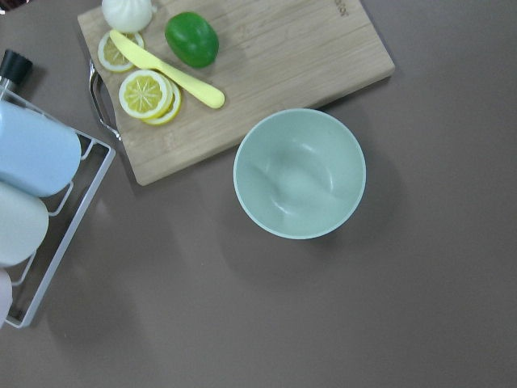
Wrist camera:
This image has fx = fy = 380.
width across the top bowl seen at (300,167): 0.136 meters
